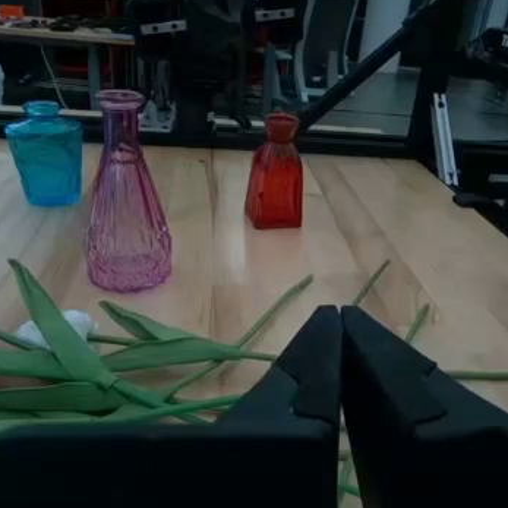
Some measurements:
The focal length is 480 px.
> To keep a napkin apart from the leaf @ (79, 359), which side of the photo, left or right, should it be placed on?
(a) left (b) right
(b)
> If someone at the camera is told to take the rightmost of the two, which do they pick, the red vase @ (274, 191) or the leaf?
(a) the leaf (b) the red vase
(b)
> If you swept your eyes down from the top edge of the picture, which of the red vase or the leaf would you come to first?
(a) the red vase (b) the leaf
(a)
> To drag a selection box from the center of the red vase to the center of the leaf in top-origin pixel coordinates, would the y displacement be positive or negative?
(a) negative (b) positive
(b)
